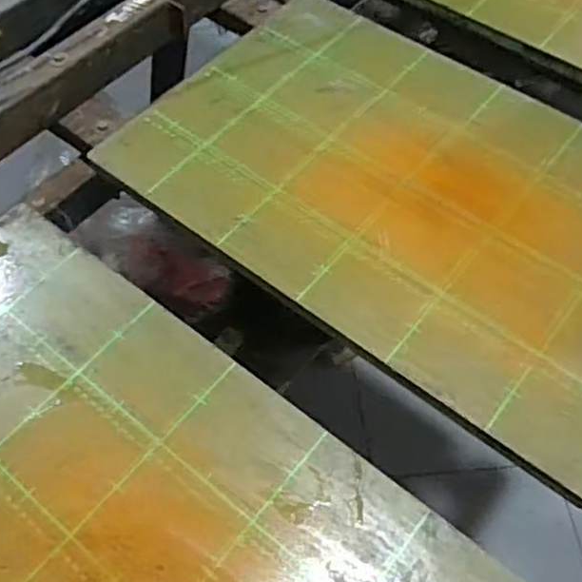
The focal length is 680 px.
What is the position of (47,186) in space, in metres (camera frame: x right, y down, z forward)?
(-0.288, -0.121, 0.781)

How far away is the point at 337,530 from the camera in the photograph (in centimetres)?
53.1

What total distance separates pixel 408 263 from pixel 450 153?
169mm

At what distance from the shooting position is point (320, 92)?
0.81 metres

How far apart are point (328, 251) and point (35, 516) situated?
1.194ft

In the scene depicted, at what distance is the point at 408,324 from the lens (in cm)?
64.7

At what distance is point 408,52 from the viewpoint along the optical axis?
84.4 cm

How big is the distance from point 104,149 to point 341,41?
32.8 cm

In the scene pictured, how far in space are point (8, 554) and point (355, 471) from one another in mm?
281

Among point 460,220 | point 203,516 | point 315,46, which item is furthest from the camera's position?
point 315,46

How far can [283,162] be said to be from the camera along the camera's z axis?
753mm

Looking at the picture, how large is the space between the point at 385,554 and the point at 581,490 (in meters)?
0.17

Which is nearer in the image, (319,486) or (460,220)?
(319,486)

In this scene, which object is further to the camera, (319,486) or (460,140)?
(460,140)

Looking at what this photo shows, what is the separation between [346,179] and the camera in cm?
75.0

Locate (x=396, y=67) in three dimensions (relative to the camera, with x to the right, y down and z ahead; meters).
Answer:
(0.122, -0.265, 0.831)

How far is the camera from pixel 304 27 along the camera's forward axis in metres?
0.88

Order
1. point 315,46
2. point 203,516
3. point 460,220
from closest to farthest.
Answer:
point 203,516 → point 460,220 → point 315,46

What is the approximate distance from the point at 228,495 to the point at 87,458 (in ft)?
0.40

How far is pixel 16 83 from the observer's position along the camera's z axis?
2.462ft

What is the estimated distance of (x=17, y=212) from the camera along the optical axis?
0.69 m

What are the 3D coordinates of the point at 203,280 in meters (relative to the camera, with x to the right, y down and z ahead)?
(-0.163, -0.018, 1.235)
